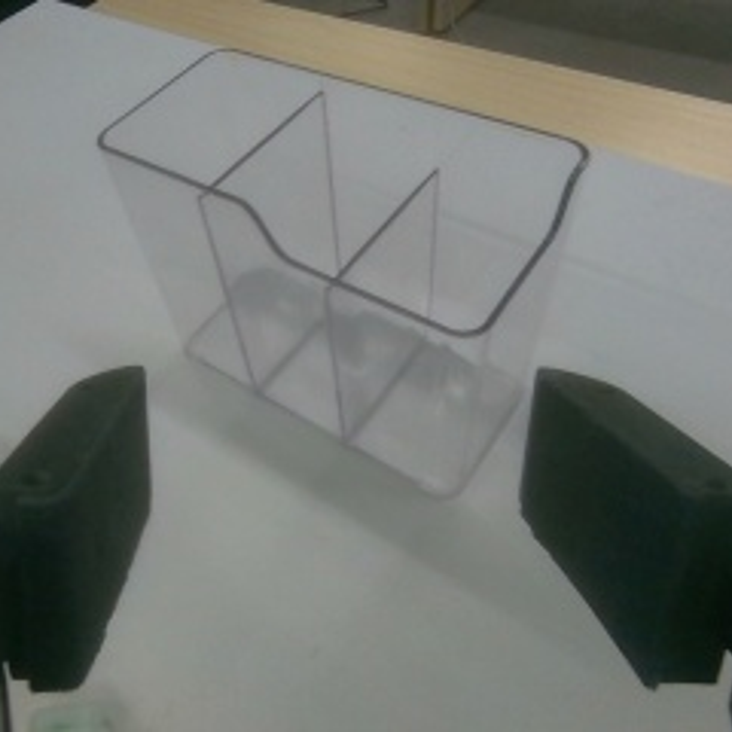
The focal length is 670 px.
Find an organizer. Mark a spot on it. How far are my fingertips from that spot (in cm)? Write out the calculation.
Where the fingertips would meet: pixel (329, 405), depth ~ 11.2 cm
Organizer: pixel (346, 208), depth ~ 23.5 cm
Ahead = object depth - fingertip depth = 23.5 - 11.2 = 12.3 cm
Right of the fingertips ~ 1.6 cm
Down from the fingertips ~ -6.2 cm
Total distance = sqrt(ahead**2 + right**2 + down**2) = sqrt(12.3**2 + 1.6**2 + (-6.2)**2) = 13.9 cm
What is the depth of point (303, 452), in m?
0.241
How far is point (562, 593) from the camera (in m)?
0.199
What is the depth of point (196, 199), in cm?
18.6
